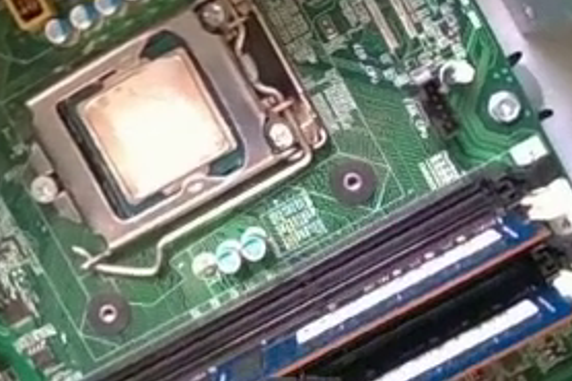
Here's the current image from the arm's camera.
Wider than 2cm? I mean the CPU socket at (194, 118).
yes

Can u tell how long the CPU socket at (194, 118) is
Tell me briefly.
7.2cm end to end.

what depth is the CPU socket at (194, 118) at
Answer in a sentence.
I'd estimate 21.0cm.

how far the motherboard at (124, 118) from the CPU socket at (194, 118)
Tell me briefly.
1.8cm or so.

